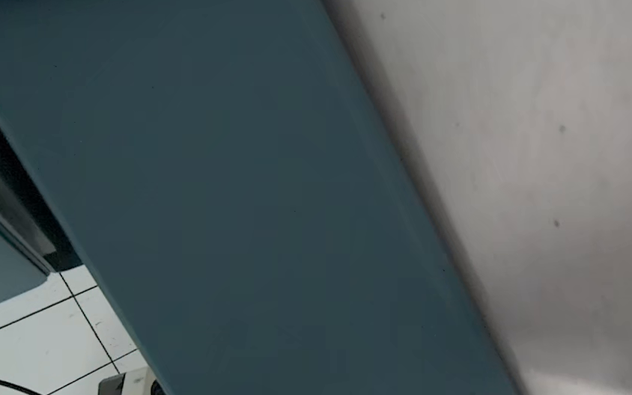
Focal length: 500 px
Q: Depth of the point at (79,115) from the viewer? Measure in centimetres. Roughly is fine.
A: 9 centimetres.
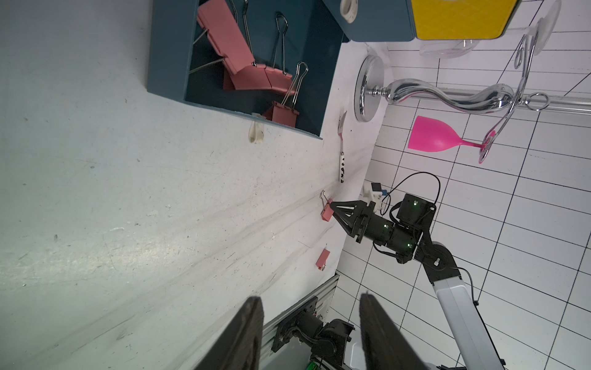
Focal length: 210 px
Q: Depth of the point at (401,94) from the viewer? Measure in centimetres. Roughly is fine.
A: 50 centimetres.
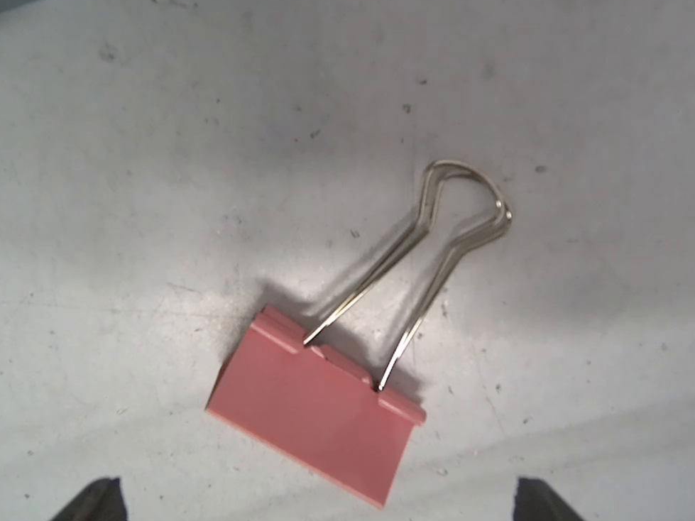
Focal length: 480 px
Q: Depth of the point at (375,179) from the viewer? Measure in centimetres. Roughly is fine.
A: 11 centimetres.
